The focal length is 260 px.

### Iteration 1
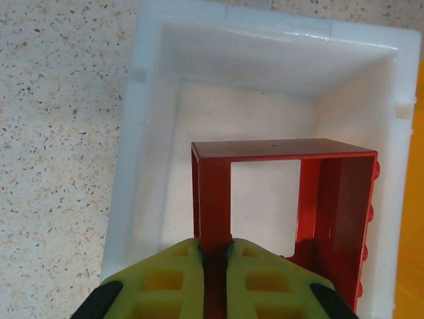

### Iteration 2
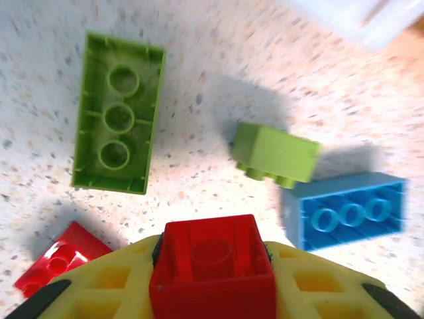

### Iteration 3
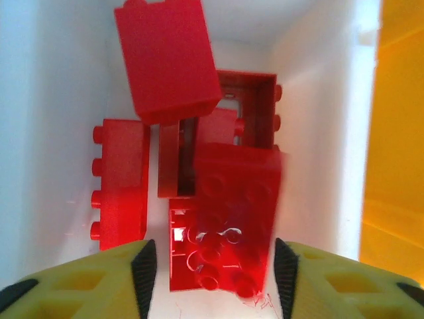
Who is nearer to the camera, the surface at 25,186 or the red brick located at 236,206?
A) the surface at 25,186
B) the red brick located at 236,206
A
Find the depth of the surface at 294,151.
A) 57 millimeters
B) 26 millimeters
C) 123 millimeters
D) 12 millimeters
C
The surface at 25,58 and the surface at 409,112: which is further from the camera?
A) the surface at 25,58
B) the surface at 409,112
B
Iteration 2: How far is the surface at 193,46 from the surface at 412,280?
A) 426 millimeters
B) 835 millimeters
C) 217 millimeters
C
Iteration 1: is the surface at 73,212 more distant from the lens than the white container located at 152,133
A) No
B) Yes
B
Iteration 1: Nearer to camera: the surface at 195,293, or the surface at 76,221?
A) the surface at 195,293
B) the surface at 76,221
A
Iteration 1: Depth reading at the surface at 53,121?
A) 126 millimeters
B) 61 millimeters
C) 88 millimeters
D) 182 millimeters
D
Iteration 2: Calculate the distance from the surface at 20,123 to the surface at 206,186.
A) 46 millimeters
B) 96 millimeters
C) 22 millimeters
B
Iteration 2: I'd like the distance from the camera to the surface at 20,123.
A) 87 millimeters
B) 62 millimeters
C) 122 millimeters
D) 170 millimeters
C
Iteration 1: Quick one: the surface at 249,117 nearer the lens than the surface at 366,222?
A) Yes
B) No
B
